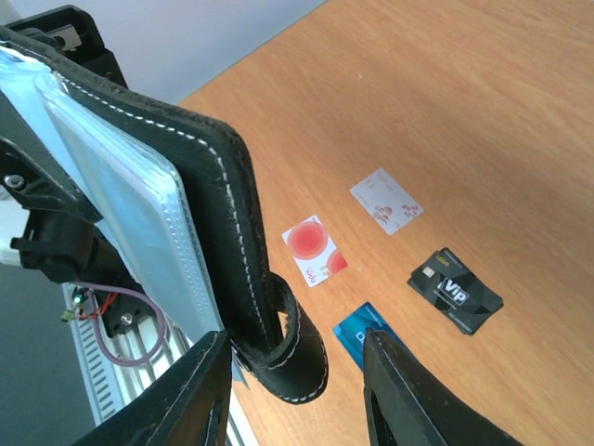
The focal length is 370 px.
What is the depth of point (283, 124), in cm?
57.4
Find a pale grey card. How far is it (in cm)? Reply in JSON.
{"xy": [385, 202], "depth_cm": 46.7}
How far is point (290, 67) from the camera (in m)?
0.626
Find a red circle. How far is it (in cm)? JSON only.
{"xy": [314, 252], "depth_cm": 46.4}
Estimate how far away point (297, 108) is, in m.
0.580
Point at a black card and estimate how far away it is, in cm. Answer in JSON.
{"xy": [455, 291], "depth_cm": 39.7}
